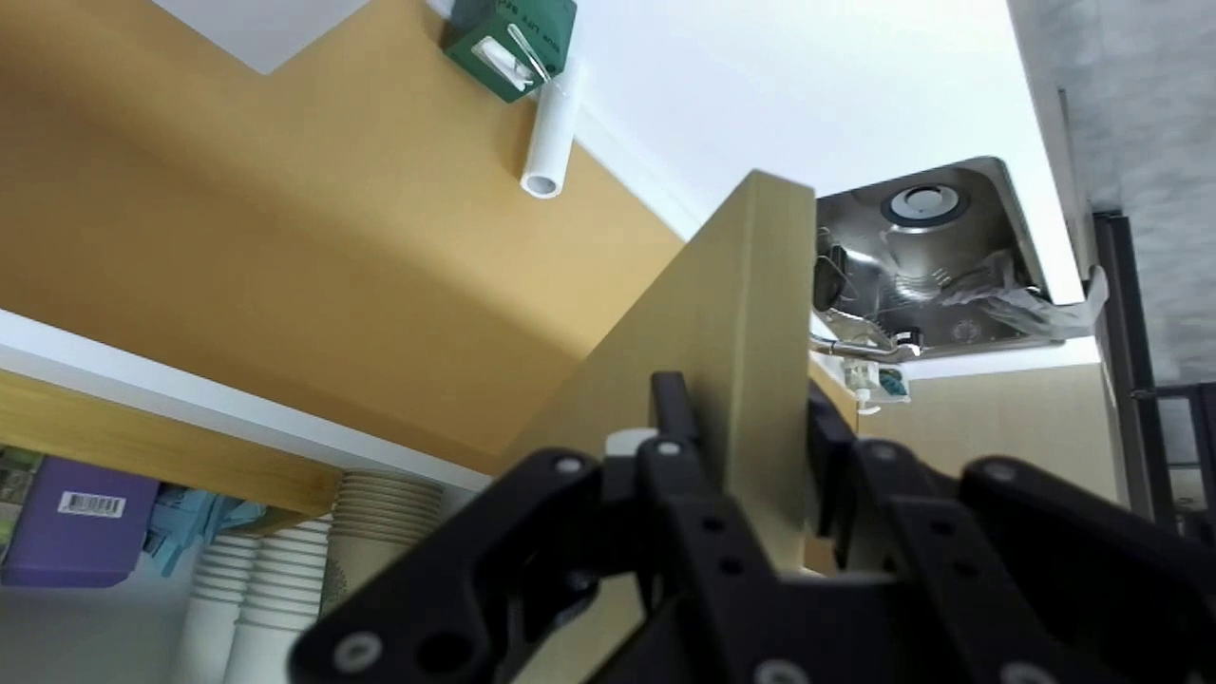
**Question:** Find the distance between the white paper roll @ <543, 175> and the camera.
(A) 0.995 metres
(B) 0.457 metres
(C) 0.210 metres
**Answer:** A

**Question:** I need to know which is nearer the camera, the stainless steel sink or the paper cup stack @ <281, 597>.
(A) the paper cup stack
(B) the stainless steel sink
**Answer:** A

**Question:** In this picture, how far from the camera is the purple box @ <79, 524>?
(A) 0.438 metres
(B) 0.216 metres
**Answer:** A

